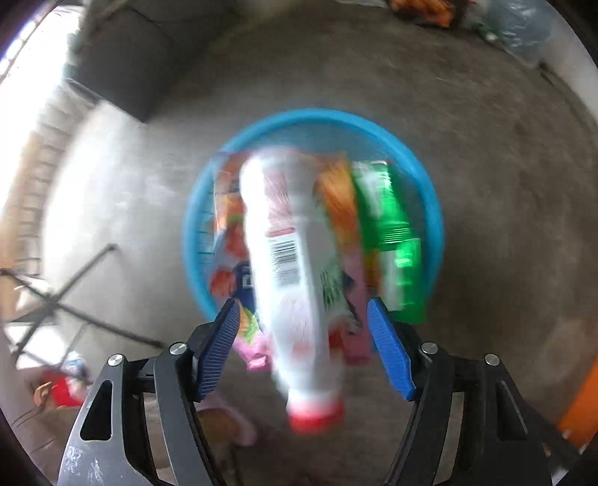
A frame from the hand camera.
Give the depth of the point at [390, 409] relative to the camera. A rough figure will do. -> 14 in.
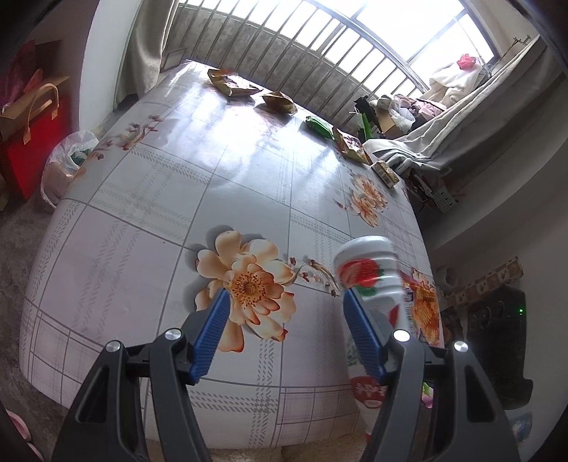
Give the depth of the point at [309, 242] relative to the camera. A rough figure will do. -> 10 in.
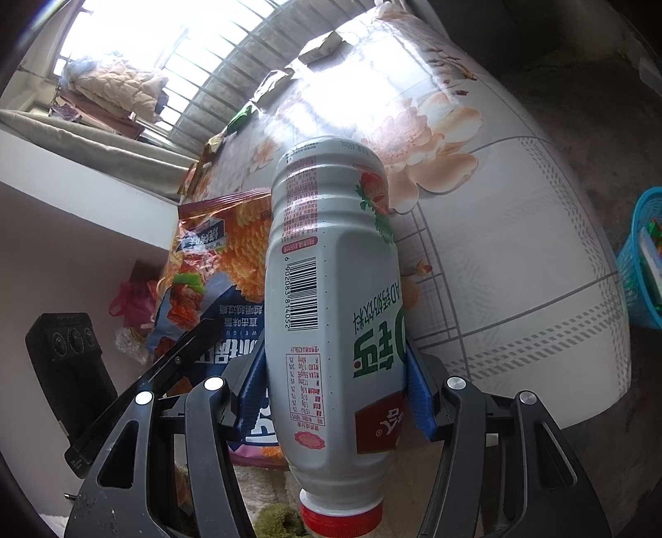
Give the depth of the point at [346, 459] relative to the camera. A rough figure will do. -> 3 in.
